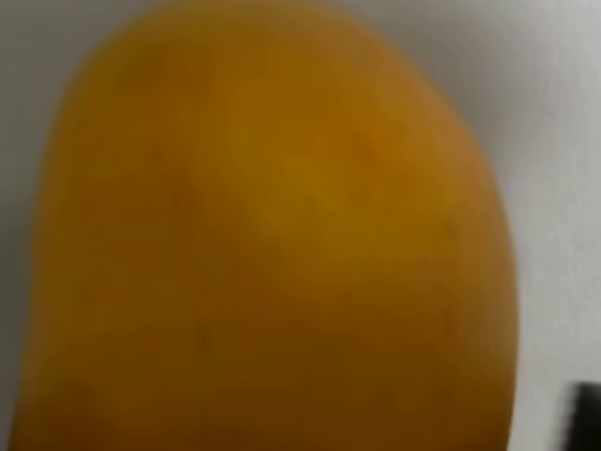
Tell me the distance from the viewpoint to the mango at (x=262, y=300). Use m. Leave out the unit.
0.081
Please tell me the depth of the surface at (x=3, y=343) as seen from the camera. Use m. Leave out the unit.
0.145
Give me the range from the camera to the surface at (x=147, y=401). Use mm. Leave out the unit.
80
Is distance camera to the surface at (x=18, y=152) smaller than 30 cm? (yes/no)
Yes
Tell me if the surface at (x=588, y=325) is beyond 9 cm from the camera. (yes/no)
Yes
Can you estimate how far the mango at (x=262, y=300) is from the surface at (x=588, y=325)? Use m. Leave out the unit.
0.090
